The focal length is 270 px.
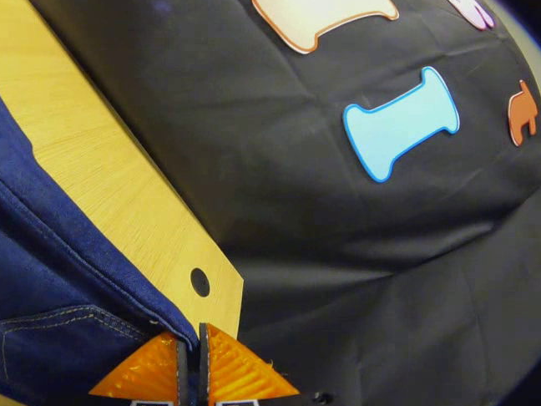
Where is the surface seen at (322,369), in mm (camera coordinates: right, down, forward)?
(187, 516, 610)

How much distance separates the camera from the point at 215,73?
1.158 ft

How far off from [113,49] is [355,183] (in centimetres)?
49.7

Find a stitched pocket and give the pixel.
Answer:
(60, 343)

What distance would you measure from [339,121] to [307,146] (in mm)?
75

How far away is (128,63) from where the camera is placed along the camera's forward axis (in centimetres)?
32.0

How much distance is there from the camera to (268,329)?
0.745 meters

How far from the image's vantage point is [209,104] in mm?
383

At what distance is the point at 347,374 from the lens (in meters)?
0.581

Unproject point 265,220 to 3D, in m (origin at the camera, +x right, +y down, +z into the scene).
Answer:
(-0.010, 0.042, 0.550)

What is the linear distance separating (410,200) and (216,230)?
444 millimetres

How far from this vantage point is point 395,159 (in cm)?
47.8

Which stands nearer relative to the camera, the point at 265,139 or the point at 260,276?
the point at 265,139

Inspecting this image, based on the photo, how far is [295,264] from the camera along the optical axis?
669 mm

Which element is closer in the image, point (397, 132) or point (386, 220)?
point (397, 132)

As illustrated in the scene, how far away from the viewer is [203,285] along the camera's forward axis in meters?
0.440

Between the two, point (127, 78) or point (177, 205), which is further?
point (177, 205)

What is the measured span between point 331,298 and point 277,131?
57.2 cm
